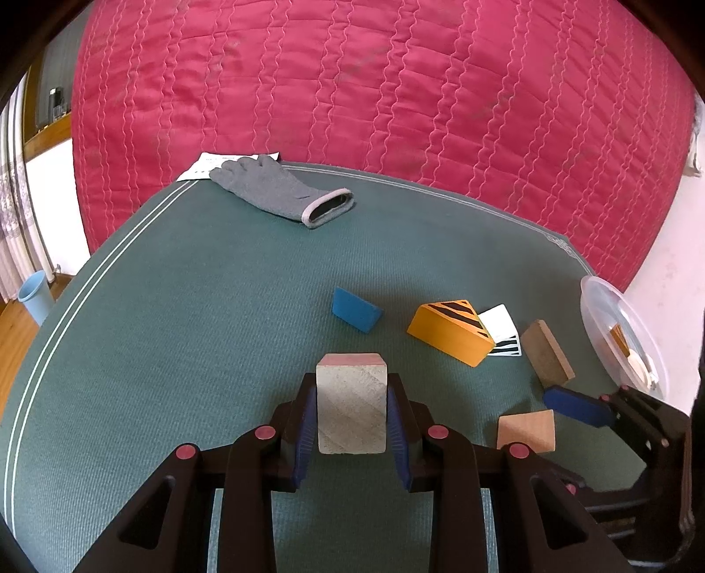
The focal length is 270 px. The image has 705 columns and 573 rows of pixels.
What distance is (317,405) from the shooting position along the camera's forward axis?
109mm

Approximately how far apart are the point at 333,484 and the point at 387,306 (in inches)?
5.21

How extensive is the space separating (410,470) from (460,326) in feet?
0.380

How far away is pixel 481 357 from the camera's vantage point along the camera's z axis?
171mm

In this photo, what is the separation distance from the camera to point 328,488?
0.112 m

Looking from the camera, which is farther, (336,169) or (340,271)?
(336,169)

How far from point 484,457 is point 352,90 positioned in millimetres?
468

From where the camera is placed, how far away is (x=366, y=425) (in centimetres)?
10.8

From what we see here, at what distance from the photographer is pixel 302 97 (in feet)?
1.073

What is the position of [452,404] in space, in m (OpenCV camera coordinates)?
(0.062, 0.060, 0.157)

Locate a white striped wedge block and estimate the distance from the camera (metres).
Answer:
(351, 403), 0.108 metres

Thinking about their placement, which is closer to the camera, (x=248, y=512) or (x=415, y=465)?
(x=248, y=512)

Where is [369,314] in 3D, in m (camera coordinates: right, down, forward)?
(0.009, 0.003, 0.173)

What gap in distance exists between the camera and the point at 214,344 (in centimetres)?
15.4

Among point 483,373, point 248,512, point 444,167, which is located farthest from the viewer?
point 444,167

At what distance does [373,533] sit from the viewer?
3.85 inches

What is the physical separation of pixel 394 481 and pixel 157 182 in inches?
23.29

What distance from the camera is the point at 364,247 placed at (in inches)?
10.08
